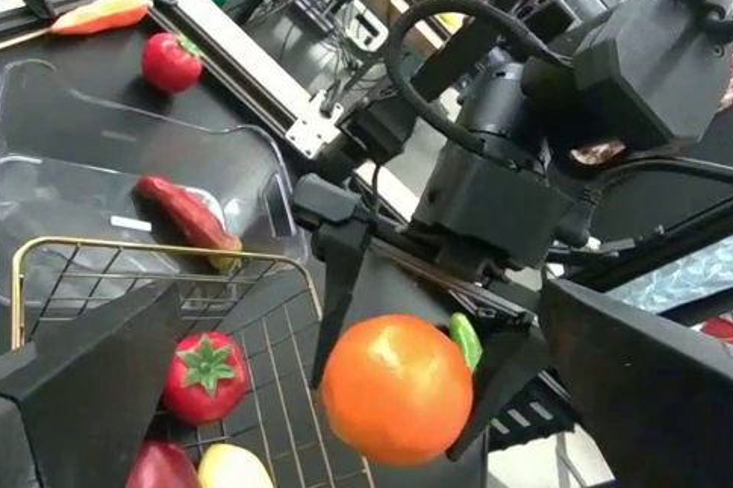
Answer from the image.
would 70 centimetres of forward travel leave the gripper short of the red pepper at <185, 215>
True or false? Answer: False.
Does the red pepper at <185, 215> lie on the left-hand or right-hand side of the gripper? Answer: Left.
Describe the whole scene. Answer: Black robot arms and grippers are working over a dark surface, with one gripper by a round orange fruit that has a green leaf. A wire basket holds a red tomato and other colourful produce. Clear plastic containers and more pieces of produce lie around it, with rails and equipment in the background.
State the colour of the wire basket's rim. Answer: Gold
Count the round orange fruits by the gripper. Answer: There is one round orange fruit by the gripper.
